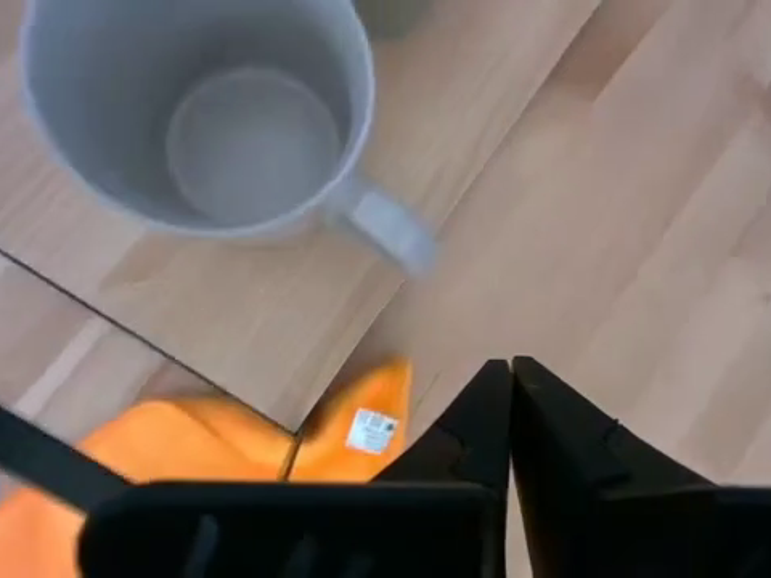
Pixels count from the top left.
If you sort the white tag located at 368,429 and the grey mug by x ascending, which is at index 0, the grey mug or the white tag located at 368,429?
the grey mug
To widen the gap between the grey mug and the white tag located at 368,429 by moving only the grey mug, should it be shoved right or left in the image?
left
